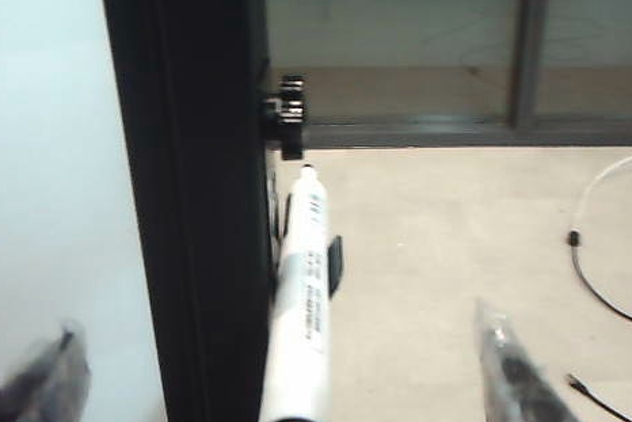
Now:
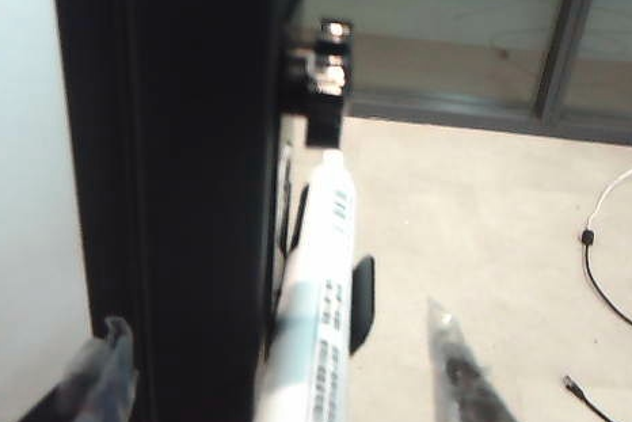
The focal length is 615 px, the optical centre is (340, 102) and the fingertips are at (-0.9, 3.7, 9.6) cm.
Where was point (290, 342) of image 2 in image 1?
[287, 288]
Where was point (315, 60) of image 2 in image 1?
[281, 104]
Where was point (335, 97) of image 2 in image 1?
[298, 124]
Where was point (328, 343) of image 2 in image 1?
[313, 287]
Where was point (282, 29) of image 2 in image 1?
[257, 86]
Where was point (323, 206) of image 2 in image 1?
[302, 206]
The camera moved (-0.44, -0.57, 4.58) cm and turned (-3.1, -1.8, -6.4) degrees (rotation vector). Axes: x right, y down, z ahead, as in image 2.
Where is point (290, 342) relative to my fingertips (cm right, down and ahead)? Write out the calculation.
In image 1: (287, 288)
Lens distortion: small
Corrected for the turn = (287, 288) rotated by (3.1, 1.8, 6.4) degrees = (289, 246)
Disparity in y = 246 - 342 = -96 px
Pixels from centre = 246 - 102 = 144 px
Depth = (focal length * move down - pixels from centre * move ahead) / disparity = (615 * (-0.57) - 144 * 4.58) / (-96) = (-350.55 - 659.52) / (-96) = -1010.07 / (-96) = 10.5 cm
Right of the camera = (x - centre x) * depth / focal length = (290 - 340) * 10.5 / 615 = -0.9 cm
Down from the camera = (y - centre y) * depth / focal length = (342 - 102) * 10.5 / 615 = 4.1 cm
Offset = (right, down, depth) - fingertips = (-0.9, 4.1, 10.5) - (-0.9, 3.7, 9.6) = (0.0, 0.4, 0.9) cm
Would the fingertips close on that exact spot? maybe
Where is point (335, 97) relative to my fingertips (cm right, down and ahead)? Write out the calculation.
In image 1: (298, 124)
Lens distortion: small
Corrected for the turn = (298, 124) rotated by (3.1, 1.8, 6.4) degrees = (317, 87)
Disparity in x = 317 - 335 = -18 px
Pixels from centre = 317 - 340 = -23 px
Depth = (focal length * move right - pixels from centre * move ahead) / disparity = (615 * (-0.44) - (-23) * 4.58) / (-18) = (-270.6 - (-105.34)) / (-18) = -165.26 / (-18) = 9.2 cm
Right of the camera = (x - centre x) * depth / focal length = (335 - 340) * 9.2 / 615 = -0.1 cm
Down from the camera = (y - centre y) * depth / focal length = (97 - 102) * 9.2 / 615 = -0.1 cm
Offset = (right, down, depth) - fingertips = (-0.1, -0.1, 9.2) - (-0.9, 3.7, 9.6) = (0.8, -3.8, -0.4) cm
Would the fingertips close on that exact spot? no
